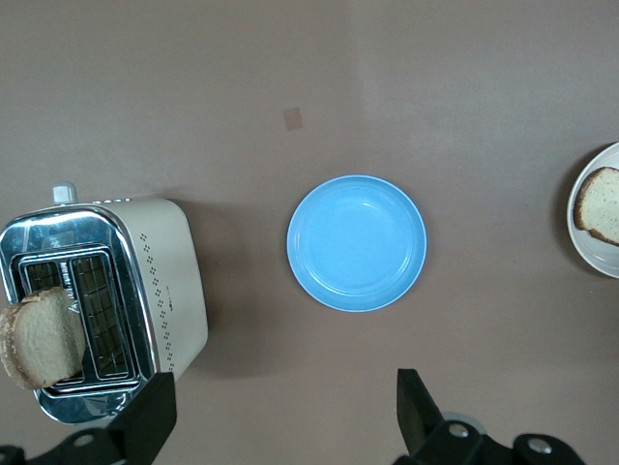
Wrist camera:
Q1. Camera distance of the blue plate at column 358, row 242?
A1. 55.2 cm.

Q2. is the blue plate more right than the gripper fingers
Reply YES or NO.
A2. YES.

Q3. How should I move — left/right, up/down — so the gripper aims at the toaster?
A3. Left: 19.2 cm / up: 2.3 cm.

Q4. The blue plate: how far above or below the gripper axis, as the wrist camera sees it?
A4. Up: 1.9 cm.

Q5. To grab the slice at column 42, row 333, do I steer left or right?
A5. Left.

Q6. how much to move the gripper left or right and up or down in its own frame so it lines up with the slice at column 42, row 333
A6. Left: 27.5 cm / down: 5.9 cm.

